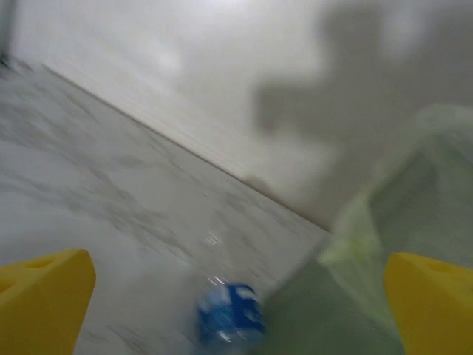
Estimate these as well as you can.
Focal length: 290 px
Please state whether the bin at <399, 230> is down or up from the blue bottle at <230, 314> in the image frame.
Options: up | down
up
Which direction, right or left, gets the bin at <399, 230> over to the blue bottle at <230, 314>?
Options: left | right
left
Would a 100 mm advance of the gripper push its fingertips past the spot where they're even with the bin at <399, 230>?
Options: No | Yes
Yes
